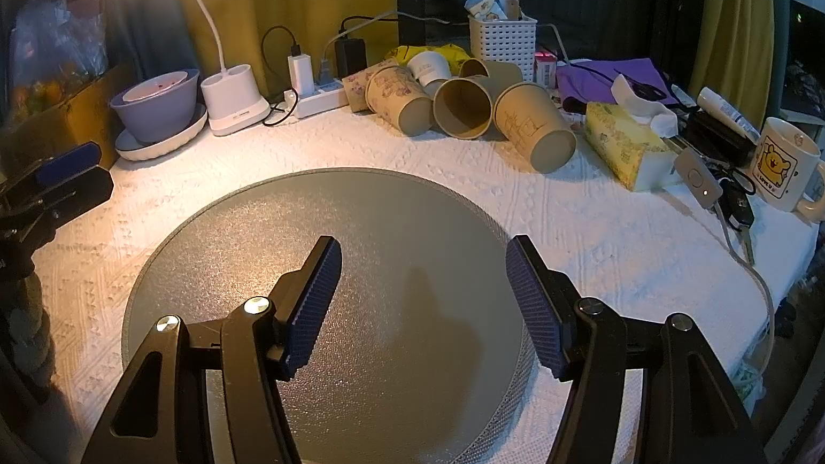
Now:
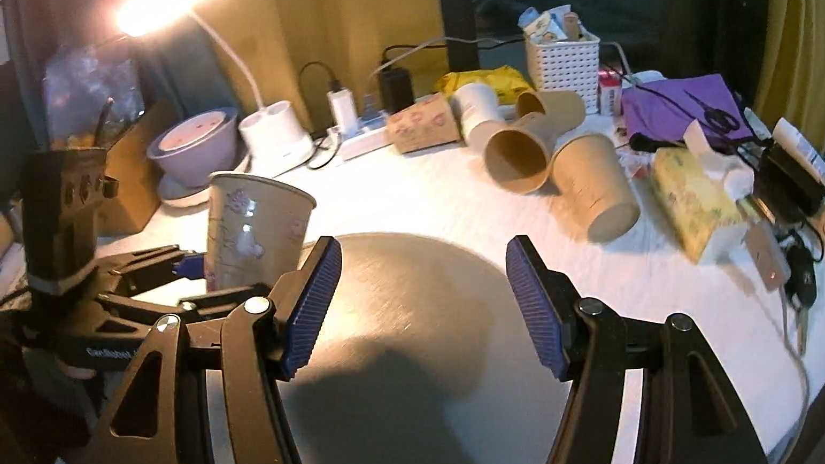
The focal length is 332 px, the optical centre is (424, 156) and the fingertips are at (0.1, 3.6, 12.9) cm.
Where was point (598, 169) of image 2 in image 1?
[537, 105]
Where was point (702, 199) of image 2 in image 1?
[631, 136]
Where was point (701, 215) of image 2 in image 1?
[630, 146]
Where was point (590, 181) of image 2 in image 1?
[531, 113]
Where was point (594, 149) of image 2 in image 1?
[534, 93]
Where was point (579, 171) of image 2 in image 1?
[520, 107]
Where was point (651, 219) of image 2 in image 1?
[586, 157]
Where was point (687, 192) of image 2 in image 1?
[616, 131]
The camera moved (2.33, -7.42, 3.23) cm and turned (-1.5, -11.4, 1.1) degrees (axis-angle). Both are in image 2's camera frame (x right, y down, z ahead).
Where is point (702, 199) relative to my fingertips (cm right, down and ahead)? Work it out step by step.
In image 1: (631, 136)
Lens distortion: too large to triangulate
Depth ≈ 21.9 cm
Right of the camera ≈ 25.1 cm
Down from the camera ≈ 3.8 cm
Offset = (right, down, depth) - fingertips = (25.1, 3.8, 21.9) - (0.1, 3.6, 12.9) = (25.0, 0.2, 9.0) cm
If I closed now, would that point be between the fingertips? no
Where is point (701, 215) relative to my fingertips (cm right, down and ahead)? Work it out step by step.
In image 1: (630, 146)
Lens distortion: too large to triangulate
Depth ≈ 20.9 cm
Right of the camera ≈ 23.9 cm
Down from the camera ≈ 5.1 cm
Offset = (right, down, depth) - fingertips = (23.9, 5.1, 20.9) - (0.1, 3.6, 12.9) = (23.8, 1.5, 8.0) cm
If I closed now, would that point be between the fingertips? no
